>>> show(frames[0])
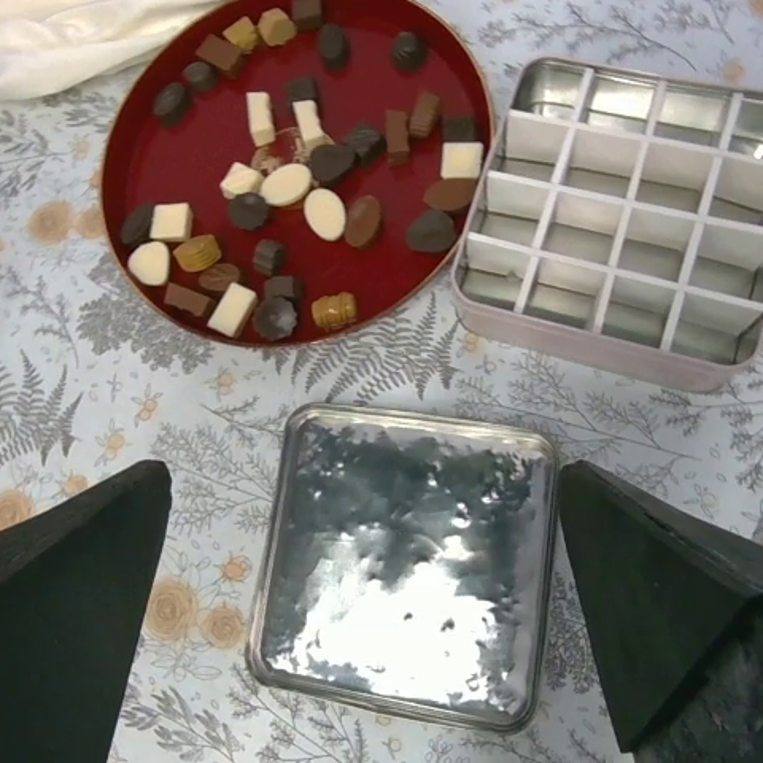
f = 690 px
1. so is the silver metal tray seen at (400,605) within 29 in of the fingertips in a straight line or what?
Yes
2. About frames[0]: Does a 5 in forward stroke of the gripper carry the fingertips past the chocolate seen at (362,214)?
No
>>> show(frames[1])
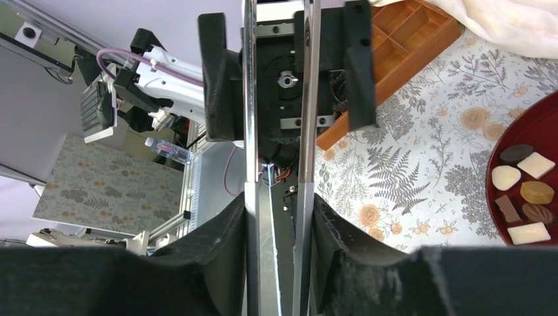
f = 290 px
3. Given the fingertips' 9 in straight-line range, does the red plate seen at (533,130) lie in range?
No
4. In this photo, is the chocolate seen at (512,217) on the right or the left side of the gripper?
right
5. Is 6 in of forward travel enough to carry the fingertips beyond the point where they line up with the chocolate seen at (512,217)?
Yes
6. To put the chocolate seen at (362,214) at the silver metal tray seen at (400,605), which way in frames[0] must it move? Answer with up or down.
down
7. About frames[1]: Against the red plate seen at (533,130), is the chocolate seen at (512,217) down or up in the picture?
down
